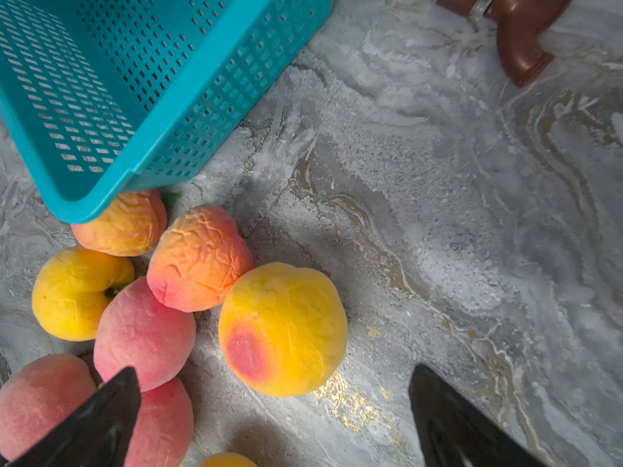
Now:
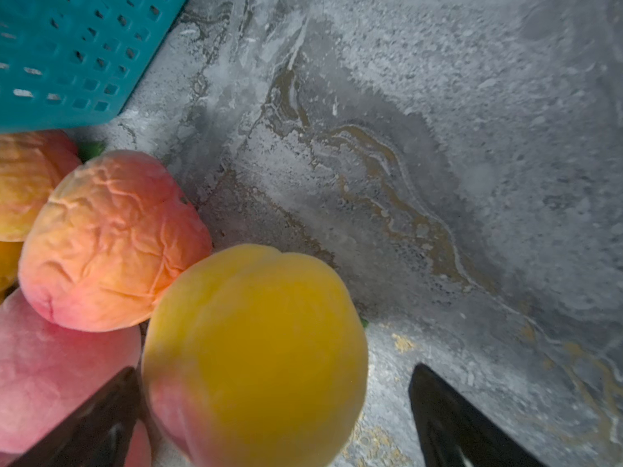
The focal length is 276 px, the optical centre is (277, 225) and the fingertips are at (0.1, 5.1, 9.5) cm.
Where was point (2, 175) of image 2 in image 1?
[128, 213]
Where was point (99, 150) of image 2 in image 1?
[177, 198]
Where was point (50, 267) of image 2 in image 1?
[171, 267]
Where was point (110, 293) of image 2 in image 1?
[201, 285]
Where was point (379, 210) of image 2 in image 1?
[358, 246]
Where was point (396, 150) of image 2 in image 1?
[368, 212]
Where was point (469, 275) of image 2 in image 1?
[411, 288]
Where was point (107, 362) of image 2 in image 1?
[181, 335]
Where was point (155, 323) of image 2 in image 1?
[231, 299]
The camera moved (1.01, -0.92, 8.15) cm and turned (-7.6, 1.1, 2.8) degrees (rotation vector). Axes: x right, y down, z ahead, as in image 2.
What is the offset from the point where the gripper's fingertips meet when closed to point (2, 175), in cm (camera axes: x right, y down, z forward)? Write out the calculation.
Same point in image 1: (128, 213)
Lens distortion: small
With the camera's turn undone = (128, 213) rotated by (7.6, -1.1, -2.8) degrees = (118, 183)
Shift in x = 118 − 2 = 116 px
Pixels from centre = 118 − 277 = -159 px
Depth = (focal length × move right − pixels from centre × move ahead) ÷ shift = (276 × 1.01 − (-159) × 8.15) ÷ 116 = (278.76 − (-1295.85)) ÷ 116 = 1574.61 ÷ 116 = 13.6 cm
Right of the camera ≈ -13.6 cm
Down from the camera ≈ -2.3 cm
From the fingertips = (right, down, depth) − fingertips = (-13.6, -2.3, 13.6) − (0.1, 5.1, 9.5) = (-13.7, -7.4, 4.1) cm
Between the fingers? no
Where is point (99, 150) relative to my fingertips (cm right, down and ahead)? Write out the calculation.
Same point in image 1: (177, 198)
Lens distortion: small
With the camera's turn undone = (177, 198) rotated by (7.6, -1.1, -2.8) degrees = (167, 165)
Shift in x = 167 − 99 = 68 px
Pixels from centre = 167 − 277 = -110 px
Depth = (focal length × move right − pixels from centre × move ahead) ÷ shift = (276 × 1.01 − (-110) × 8.15) ÷ 68 = (278.76 − (-896.5)) ÷ 68 = 1175.26 ÷ 68 = 17.3 cm
Right of the camera ≈ -11.1 cm
Down from the camera ≈ -4.4 cm
From the fingertips = (right, down, depth) − fingertips = (-11.1, -4.4, 17.3) − (0.1, 5.1, 9.5) = (-11.2, -9.5, 7.8) cm
Between the fingers? no
